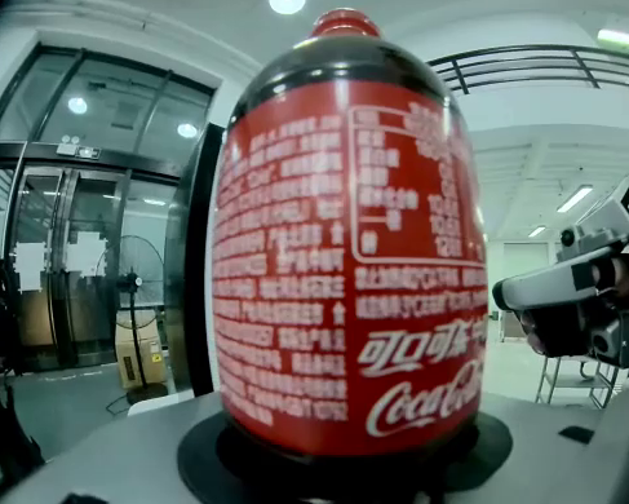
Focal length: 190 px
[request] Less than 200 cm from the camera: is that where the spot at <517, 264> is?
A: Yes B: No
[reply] B
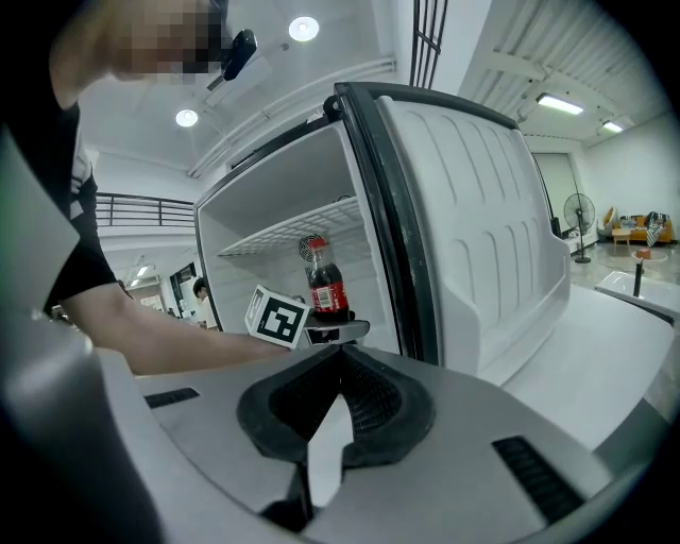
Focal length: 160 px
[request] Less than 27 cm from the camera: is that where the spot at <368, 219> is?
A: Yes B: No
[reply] A
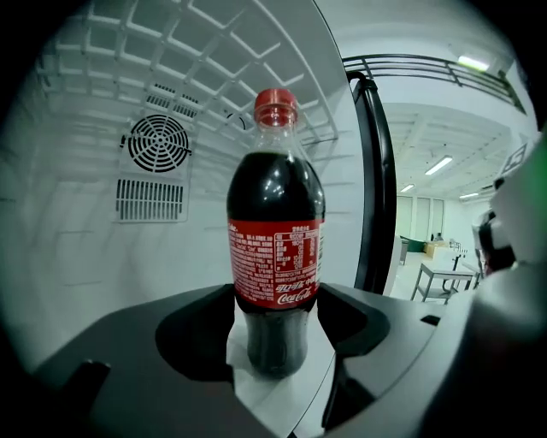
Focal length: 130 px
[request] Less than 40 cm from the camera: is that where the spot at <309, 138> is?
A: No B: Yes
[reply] B
